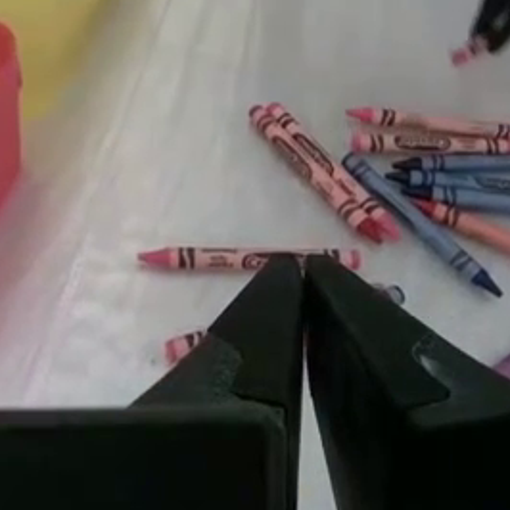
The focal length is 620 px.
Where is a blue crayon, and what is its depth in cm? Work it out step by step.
Pixel: (432, 234)
Opposite edges: (348, 156), (498, 296)
Size in pixels = sqrt((498 - 348)^2 + (296 - 156)^2) = 205 px
True size ≈ 9.2 cm
Distance from the camera = focal length * true size / size in pixels = 620 * 9.2 / 205 = 27.8 cm
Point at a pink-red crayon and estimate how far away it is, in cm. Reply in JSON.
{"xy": [286, 121], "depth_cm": 30.9}
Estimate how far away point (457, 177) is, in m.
0.30
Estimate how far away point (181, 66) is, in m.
0.34
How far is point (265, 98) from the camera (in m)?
0.33
